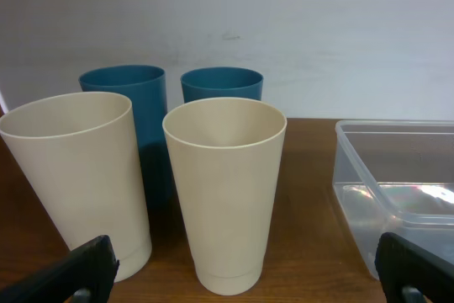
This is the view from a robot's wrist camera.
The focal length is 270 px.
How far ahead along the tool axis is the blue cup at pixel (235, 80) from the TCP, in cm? 26.6 cm
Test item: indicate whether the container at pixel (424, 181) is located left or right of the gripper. right
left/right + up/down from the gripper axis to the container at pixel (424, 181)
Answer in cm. right: 27.0 cm and down: 15.1 cm
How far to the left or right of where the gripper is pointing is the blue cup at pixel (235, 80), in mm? left: 16 mm
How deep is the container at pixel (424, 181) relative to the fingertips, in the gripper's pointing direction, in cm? 28.4 cm
